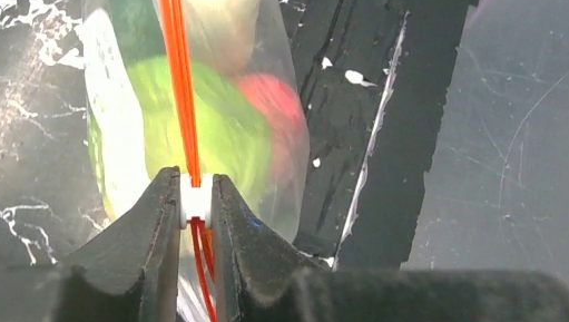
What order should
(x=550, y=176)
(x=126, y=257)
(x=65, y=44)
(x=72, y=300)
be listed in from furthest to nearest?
(x=550, y=176) → (x=65, y=44) → (x=126, y=257) → (x=72, y=300)

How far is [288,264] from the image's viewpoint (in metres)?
0.08

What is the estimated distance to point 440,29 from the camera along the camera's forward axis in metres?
0.48

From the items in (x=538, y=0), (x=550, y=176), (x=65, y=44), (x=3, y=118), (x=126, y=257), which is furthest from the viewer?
(x=538, y=0)

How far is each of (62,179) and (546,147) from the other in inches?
16.86

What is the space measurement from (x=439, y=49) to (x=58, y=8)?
0.36 meters

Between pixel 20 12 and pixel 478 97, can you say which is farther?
pixel 478 97

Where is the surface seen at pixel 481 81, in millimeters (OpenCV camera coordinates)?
(180, -75, 477)

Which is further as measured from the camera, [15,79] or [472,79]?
[472,79]

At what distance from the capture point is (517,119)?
1.555 ft

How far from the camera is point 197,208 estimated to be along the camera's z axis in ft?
0.43

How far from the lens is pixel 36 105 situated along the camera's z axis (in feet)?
1.30

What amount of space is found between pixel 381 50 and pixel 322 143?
11.0cm

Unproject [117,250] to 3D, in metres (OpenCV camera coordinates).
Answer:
(-0.029, 0.016, 0.082)

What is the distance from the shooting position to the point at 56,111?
40.0cm

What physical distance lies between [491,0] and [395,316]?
0.53 m

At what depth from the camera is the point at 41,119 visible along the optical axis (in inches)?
15.59

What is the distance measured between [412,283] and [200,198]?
3.99 inches

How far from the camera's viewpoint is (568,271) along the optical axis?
0.45 meters

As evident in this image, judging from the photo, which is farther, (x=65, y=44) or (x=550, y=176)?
(x=550, y=176)

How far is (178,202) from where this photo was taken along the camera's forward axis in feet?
0.42

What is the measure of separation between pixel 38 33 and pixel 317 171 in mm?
287

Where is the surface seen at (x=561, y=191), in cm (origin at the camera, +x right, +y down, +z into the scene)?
(23.7, 2.4, 46.4)
